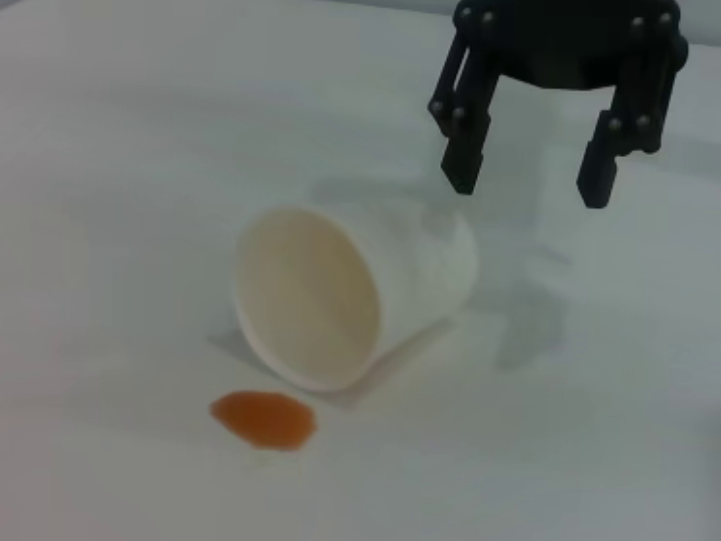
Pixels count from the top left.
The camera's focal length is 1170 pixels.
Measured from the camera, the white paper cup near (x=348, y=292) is 18.2 inches away.
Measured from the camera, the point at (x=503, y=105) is 29.5 inches away.
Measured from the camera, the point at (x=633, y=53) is 17.8 inches away.
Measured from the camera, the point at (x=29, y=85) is 28.5 inches away.
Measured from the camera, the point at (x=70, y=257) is 20.8 inches away.
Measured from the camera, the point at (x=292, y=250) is 18.1 inches away.
